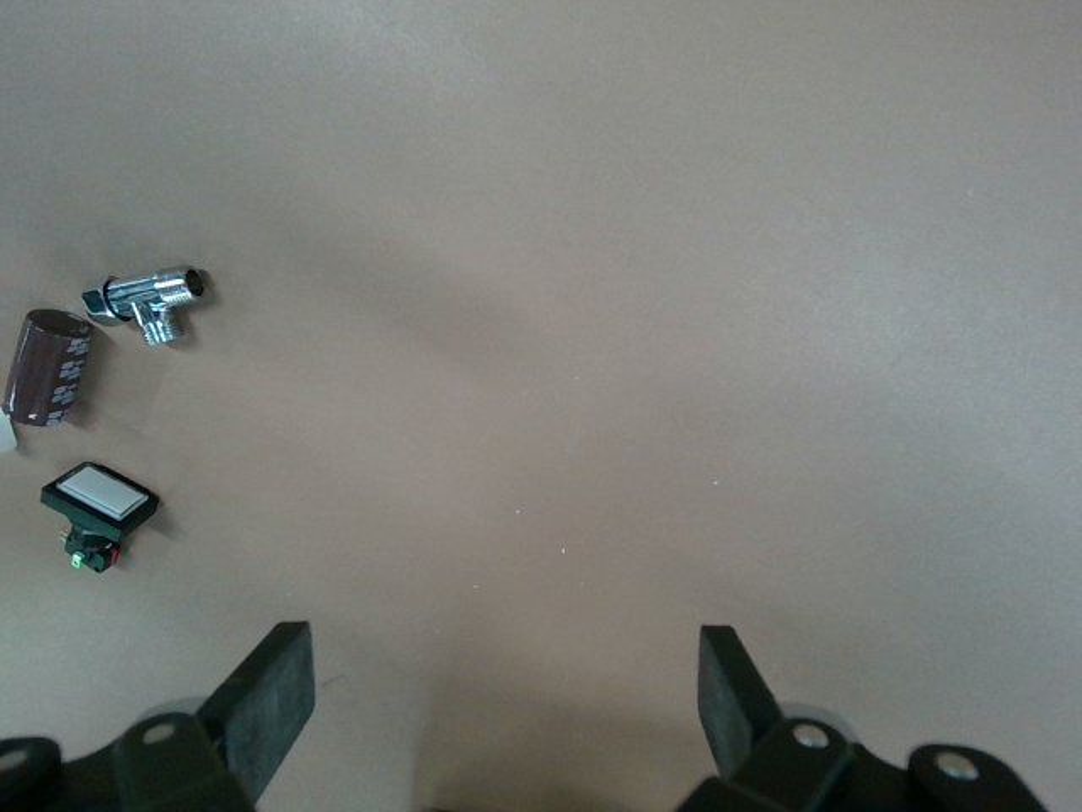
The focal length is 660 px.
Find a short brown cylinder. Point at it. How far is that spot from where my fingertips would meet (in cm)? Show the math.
Where the fingertips would meet: pixel (505, 661), depth ≈ 16.4 cm
Short brown cylinder: pixel (54, 339), depth ≈ 34.7 cm
Ahead = object depth − fingertip depth = 34.7 − 16.4 = 18.3 cm
Right of the fingertips ≈ -25.2 cm
Down from the fingertips ≈ -10.2 cm
Total distance = √(ahead² + right² + down²) = √(18.3² + (-25.2)² + (-10.2)²) = 32.8 cm
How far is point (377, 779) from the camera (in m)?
0.449
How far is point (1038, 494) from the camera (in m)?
0.347
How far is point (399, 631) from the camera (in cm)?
41.1
